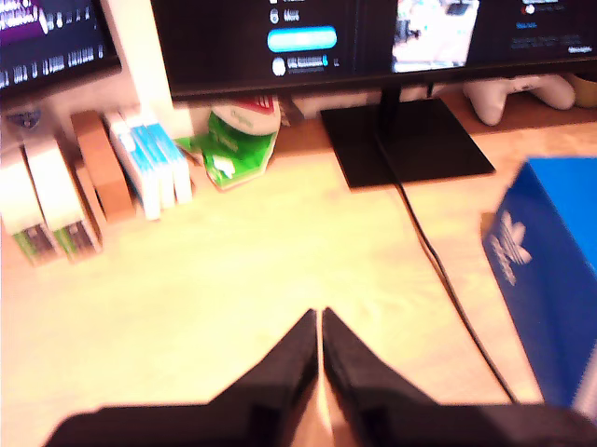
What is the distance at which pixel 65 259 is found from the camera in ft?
1.377

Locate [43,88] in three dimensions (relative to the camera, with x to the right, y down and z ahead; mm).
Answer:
(-254, -138, 405)

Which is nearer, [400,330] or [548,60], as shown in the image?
[400,330]

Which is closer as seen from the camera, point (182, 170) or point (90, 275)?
point (90, 275)

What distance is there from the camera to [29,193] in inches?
16.17

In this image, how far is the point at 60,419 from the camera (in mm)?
312

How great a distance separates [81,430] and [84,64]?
0.452 metres

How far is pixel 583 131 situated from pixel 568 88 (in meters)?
0.074

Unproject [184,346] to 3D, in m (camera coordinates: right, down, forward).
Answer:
(-0.105, 0.097, 0.356)

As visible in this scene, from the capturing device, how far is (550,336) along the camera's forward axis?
31.9 cm

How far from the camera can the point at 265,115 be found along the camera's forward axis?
1.645 ft

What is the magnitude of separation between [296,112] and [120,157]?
24.4cm

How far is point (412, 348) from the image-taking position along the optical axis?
35.9cm

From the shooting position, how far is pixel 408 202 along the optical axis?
0.484 metres

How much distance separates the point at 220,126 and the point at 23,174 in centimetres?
23.0

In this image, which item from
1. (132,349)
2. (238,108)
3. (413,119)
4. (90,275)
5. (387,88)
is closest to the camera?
(132,349)

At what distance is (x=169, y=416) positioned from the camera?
0.186 feet

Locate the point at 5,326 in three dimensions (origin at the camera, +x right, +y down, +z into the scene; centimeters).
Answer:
(-26.2, 8.2, 36.4)

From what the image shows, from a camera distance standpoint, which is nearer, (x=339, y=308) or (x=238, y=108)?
(x=339, y=308)

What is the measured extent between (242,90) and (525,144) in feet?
1.286

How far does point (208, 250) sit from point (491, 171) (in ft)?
1.165

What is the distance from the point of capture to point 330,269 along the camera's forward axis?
417mm

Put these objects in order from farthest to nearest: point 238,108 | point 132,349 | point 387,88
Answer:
point 238,108 > point 387,88 > point 132,349
